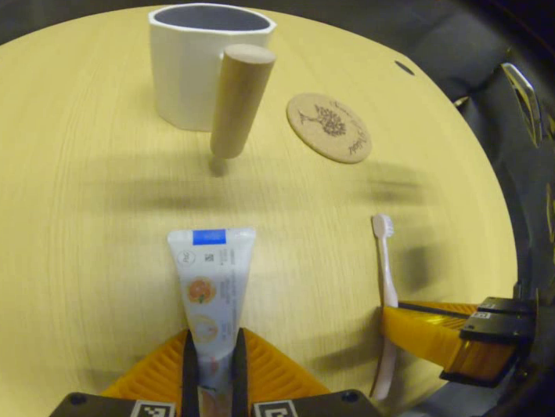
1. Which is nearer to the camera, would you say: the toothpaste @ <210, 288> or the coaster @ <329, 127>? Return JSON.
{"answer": "toothpaste"}
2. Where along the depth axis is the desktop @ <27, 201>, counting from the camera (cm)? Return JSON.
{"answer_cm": 11.8}
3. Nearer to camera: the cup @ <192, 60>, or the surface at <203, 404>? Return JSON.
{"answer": "surface at <203, 404>"}
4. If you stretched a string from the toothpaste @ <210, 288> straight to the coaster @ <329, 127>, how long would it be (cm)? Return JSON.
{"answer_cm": 20.5}
